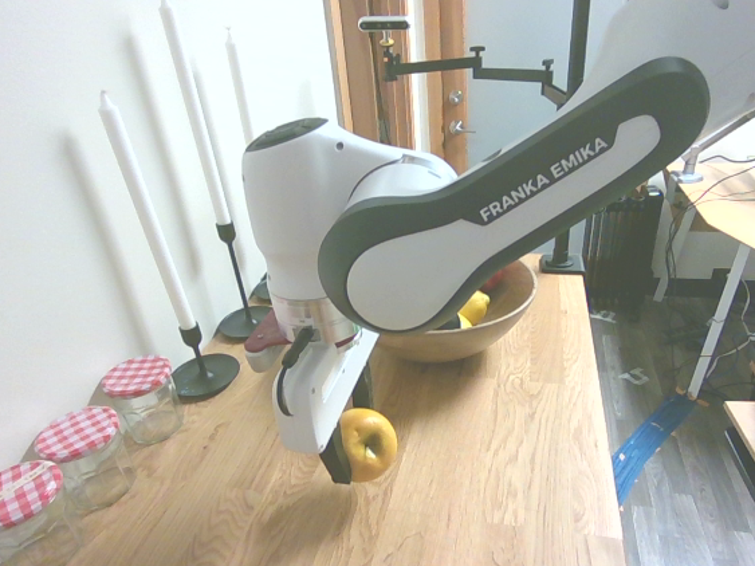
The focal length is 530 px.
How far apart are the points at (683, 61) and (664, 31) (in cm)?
2.3
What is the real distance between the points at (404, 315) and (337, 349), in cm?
15.9
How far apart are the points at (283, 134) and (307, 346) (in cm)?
17.3
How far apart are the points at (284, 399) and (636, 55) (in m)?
0.336
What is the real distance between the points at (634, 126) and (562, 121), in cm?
4.0
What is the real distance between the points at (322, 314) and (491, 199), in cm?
19.3
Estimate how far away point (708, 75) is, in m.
0.306
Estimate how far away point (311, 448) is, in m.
0.445
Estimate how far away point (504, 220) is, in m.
0.317
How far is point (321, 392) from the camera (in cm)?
44.7
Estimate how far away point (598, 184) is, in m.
0.312
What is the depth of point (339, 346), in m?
0.479
